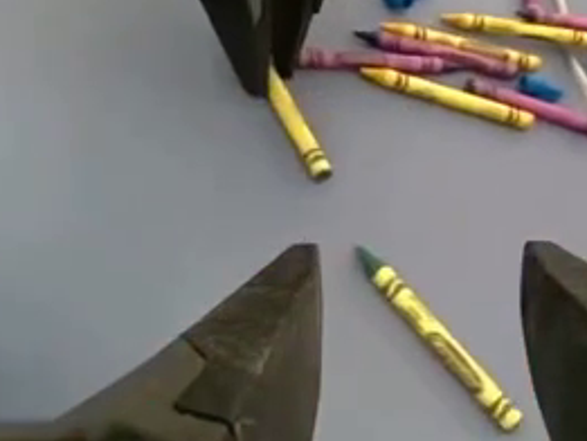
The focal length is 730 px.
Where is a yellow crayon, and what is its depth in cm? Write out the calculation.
Position in the image: (459, 361)
Endpoints: (359, 247), (516, 427)
Size in pixels = √((516 − 359)² + (427 − 247)²) = 239 px
Physical size ≈ 9.1 cm
Distance = focal length × physical size / size in pixels = 730 × 9.1 / 239 = 27.8 cm
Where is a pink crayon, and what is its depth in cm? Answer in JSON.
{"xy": [554, 113], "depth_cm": 38.3}
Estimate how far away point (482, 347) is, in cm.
29.4
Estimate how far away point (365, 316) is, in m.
0.286
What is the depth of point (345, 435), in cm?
25.5
